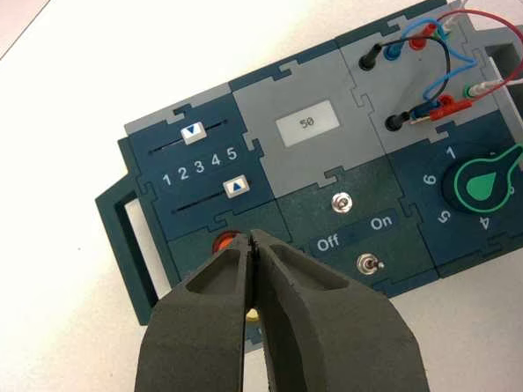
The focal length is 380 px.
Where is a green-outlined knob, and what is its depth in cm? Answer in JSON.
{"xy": [475, 185], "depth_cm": 30.4}
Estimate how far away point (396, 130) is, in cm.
32.6
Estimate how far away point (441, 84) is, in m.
0.325
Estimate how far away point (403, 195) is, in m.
0.323
